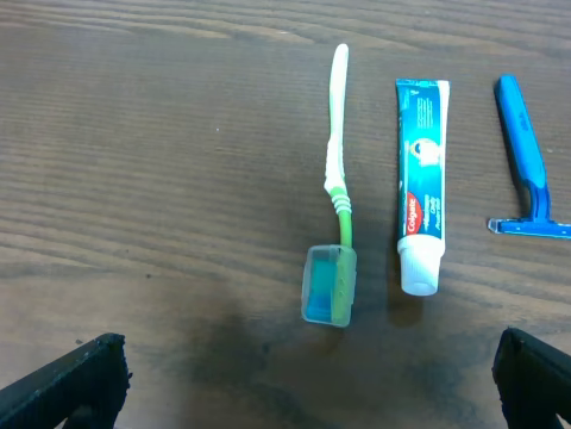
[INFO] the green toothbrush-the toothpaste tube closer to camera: The green toothbrush
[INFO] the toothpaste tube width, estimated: 2.2 cm
